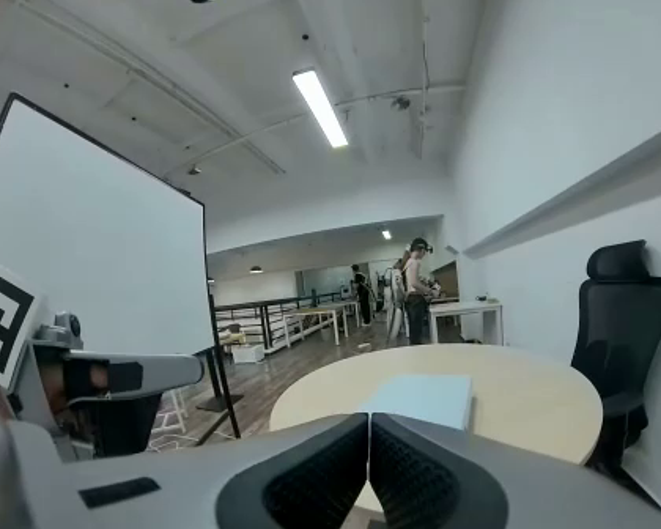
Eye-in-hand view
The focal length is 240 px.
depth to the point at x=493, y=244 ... 2.29 m.
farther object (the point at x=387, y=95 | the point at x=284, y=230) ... The point at x=284, y=230.
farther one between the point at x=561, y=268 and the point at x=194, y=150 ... The point at x=194, y=150.
